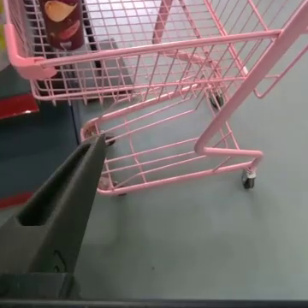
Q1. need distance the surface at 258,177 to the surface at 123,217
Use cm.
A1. 54.0 cm.

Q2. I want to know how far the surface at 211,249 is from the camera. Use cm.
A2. 97.9 cm.

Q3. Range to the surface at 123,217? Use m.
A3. 1.026 m.

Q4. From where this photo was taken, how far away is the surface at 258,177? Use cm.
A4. 108.3 cm.

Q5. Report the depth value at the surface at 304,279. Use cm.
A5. 93.2 cm.

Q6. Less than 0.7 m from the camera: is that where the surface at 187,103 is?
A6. No.

